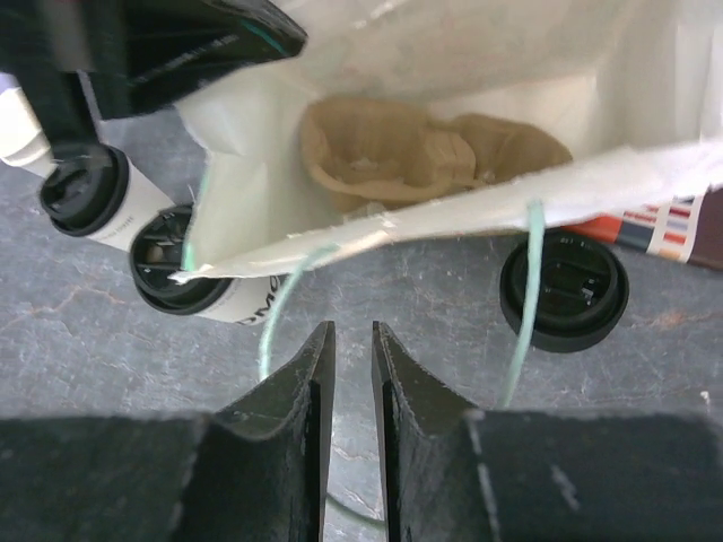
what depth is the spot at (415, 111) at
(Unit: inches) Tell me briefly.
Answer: Around 13.1 inches.
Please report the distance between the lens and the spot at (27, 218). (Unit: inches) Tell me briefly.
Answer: Looks like 22.7 inches.
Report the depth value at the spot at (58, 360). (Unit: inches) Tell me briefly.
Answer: Roughly 19.1 inches.
